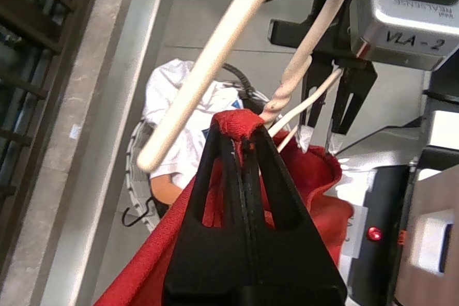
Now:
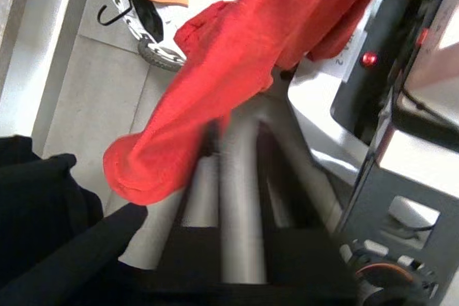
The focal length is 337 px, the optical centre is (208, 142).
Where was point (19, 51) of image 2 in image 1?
[64, 240]
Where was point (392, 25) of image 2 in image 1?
[389, 199]
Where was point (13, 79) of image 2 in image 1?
[58, 265]
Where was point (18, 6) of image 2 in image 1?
[63, 207]
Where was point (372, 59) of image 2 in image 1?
[377, 235]
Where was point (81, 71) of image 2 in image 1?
[119, 244]
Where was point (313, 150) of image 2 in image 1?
out of view
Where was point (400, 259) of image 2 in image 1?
out of view
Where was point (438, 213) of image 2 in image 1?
out of view
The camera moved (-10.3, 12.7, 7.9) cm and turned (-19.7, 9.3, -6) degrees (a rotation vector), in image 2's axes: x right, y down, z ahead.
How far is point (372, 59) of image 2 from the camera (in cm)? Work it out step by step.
In image 1: (377, 235)
Lens distortion: small
With the camera's turn undone = (377, 235) rotated by (19.7, -9.3, 6) degrees = (304, 127)
Disparity in x = 304 - 372 = -68 px
Pixels from centre = 304 - 208 = 96 px
Depth = (focal length * move right - pixels from centre * move ahead) / disparity = (337 * (-10.3) - 96 * 7.9) / (-68) = (-3471.1 - 758.4) / (-68) = -4229.5 / (-68) = 62.2 cm
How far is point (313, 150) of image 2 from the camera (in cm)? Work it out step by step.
In image 1: out of view, so can't triangulate
Depth by eye ≈ 67.7 cm
